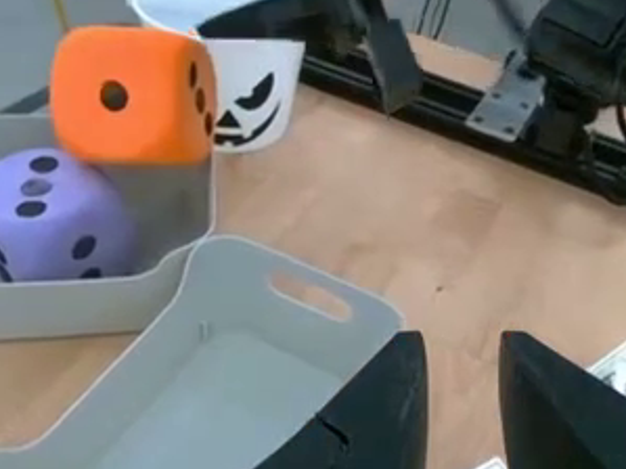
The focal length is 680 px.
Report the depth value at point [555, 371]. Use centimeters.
It's about 8.4 cm away.
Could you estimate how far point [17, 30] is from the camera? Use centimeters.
Close to 238.7 cm.
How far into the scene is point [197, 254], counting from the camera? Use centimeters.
Around 41.2 cm.
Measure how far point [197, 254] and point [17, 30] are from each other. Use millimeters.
Looks like 2281 mm.
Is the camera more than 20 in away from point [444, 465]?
nope
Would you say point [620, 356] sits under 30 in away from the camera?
yep
